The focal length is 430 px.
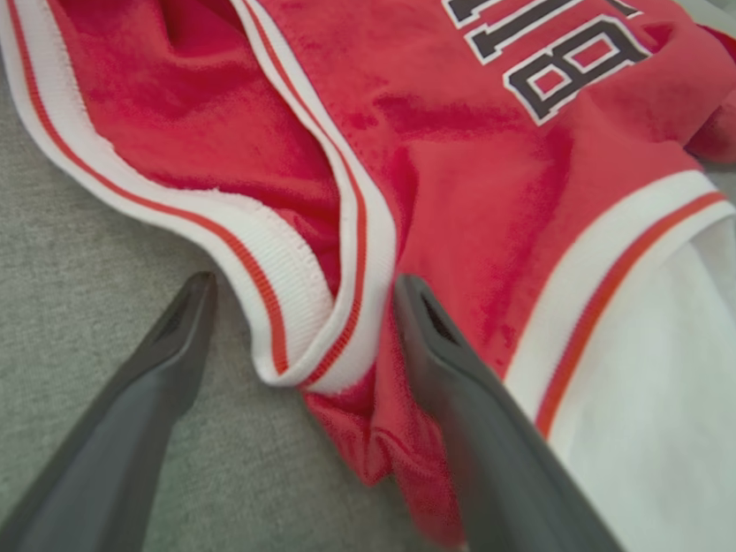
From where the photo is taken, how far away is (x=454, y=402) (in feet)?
0.254

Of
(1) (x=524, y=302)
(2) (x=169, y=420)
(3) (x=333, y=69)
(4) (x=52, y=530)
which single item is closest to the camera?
(4) (x=52, y=530)

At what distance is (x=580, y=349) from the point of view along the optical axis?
0.335 feet

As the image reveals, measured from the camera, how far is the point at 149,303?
9.6cm

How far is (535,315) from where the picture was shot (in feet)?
0.350

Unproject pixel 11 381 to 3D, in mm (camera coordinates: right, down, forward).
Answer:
(-73, 22, 78)

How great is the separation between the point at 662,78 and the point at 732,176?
0.094m

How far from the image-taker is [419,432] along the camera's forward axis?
0.091 meters

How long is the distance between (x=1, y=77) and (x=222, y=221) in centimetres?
9.1

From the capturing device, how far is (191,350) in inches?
3.05

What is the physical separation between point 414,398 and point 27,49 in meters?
0.120

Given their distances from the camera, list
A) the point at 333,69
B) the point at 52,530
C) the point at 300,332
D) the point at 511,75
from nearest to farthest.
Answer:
the point at 52,530 < the point at 300,332 < the point at 333,69 < the point at 511,75

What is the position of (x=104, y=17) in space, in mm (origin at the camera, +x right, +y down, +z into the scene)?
(-72, -72, 106)

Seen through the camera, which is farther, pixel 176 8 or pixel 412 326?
pixel 176 8

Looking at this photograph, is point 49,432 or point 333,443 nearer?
point 49,432

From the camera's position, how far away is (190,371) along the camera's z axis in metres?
0.077

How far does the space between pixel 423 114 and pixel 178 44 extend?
7.8 centimetres

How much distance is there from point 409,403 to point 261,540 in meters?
0.041

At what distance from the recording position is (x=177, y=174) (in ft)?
0.337

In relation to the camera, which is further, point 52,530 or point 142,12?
point 142,12

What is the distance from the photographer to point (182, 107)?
113mm

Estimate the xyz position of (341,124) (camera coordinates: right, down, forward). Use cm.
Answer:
(-0.8, -4.5, 12.7)

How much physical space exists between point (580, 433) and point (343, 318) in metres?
0.055
